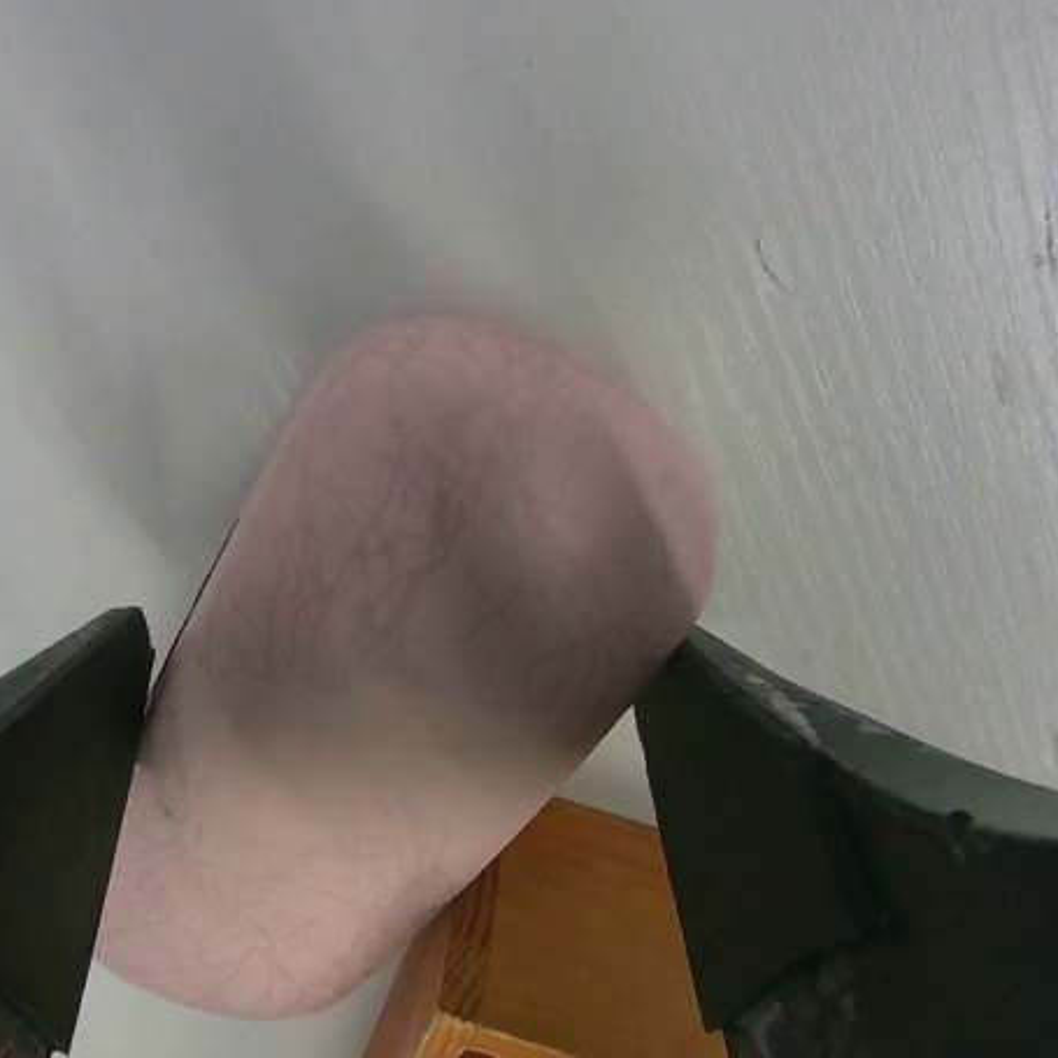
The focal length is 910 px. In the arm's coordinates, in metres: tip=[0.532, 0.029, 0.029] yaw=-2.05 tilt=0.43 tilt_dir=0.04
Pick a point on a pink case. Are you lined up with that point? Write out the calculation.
Pink case: at (459, 547)
Going straight down, the gripper lands at: (388, 615)
Gap right in the picture ≈ 0.014 m
Gap up in the picture ≈ 0.031 m
Picture right, in the arm's axes = (cos(yaw), sin(yaw)) = (cos(-2.05), sin(-2.05)) = (-0.461, -0.887)
Picture up, in the arm's axes = (-sin(yaw), cos(yaw)) = (0.887, -0.461)
Move = gap right × picture right + gap up × picture up = 0.014 × (-0.461, -0.887) + 0.031 × (0.887, -0.461) = (0.021, -0.027) m
Target = tip + move = (0.532, 0.029) + (0.021, -0.027) = (0.553, 0.002) m
Length of the move = √(0.021² + (-0.027)²) = 0.034 m
Lined up (within 0.02 m)? 0.034 ≥ 0.02, so no
